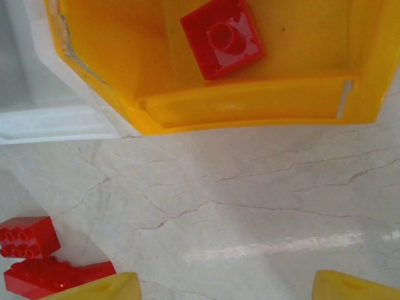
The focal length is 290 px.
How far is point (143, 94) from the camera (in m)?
0.14
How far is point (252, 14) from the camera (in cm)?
15.3
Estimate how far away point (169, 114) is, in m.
0.14
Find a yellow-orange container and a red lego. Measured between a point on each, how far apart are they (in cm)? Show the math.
Yellow-orange container: pixel (246, 103), depth ~ 13.1 cm
Red lego: pixel (222, 36), depth ~ 14.3 cm
Gap across the image ~ 3.8 cm
Depth gap = 14.3 - 13.1 = 1.2 cm
Total distance = sqrt(gap across the image**2 + depth gap**2) = sqrt(3.8**2 + 1.2**2) = 4.0 cm
